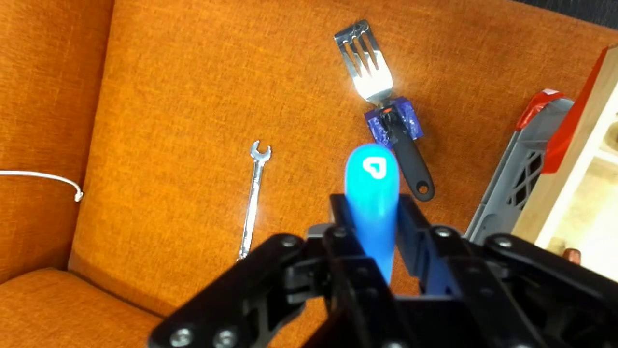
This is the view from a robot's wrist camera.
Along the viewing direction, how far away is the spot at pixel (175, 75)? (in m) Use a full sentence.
The distance between the lens and the spot at pixel (175, 75) is 0.473 metres.
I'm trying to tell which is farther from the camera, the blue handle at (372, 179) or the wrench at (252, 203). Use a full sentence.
Of the blue handle at (372, 179) and the wrench at (252, 203), the one with the larger depth is the wrench.
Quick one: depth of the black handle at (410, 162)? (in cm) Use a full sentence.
The range from the camera to the black handle at (410, 162) is 37.8 centimetres.
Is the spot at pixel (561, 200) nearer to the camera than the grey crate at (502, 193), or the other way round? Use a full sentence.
Of the grey crate at (502, 193) and the spot at pixel (561, 200), nearest the camera position is the spot at pixel (561, 200).
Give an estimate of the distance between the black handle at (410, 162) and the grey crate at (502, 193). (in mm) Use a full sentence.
Taking depth into account, the black handle at (410, 162) and the grey crate at (502, 193) are 117 millimetres apart.
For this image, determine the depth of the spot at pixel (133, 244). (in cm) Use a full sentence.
Along the camera's viewing axis, the spot at pixel (133, 244) is 52.0 centimetres out.
